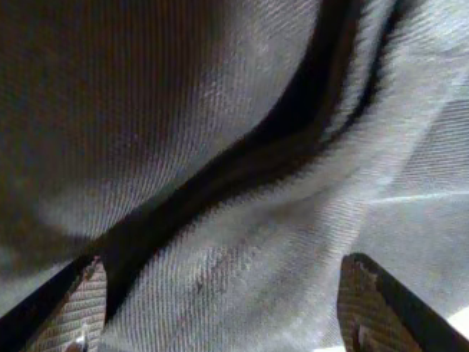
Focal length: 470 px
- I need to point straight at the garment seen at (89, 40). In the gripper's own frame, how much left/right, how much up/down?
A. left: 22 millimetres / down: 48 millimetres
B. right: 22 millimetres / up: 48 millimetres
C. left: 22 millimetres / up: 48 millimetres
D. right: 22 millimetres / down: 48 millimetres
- C. left: 22 millimetres / up: 48 millimetres
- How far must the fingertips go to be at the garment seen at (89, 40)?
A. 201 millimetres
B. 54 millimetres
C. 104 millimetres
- B. 54 millimetres
